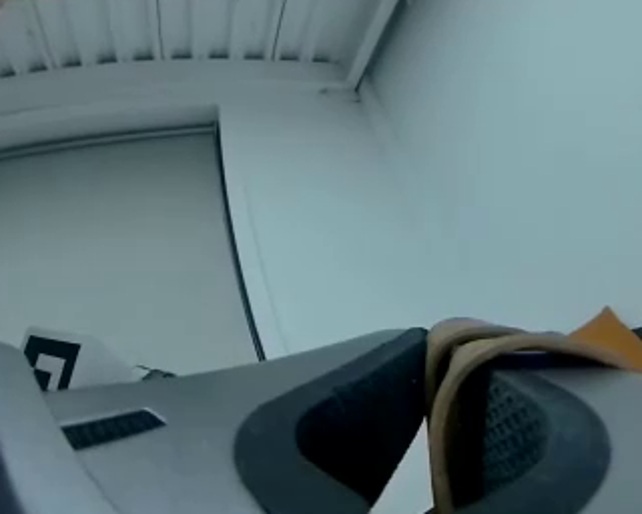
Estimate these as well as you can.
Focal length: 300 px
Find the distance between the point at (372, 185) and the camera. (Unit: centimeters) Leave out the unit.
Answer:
192.1
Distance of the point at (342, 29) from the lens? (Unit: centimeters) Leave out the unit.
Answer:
177.7
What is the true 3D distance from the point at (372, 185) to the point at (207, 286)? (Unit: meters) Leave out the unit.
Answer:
1.154
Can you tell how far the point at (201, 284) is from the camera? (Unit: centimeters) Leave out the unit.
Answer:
183.7
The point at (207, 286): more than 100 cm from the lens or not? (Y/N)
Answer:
Y
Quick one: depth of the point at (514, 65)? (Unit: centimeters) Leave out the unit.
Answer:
94.5
